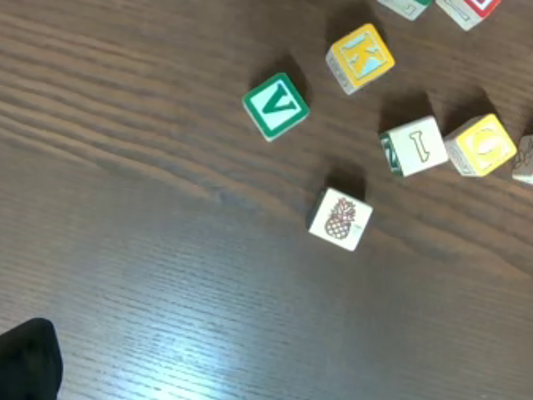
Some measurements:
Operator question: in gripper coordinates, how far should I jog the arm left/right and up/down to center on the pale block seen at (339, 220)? Right: 2.2 centimetres, then down: 9.3 centimetres
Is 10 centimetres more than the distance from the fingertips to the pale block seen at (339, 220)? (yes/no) No
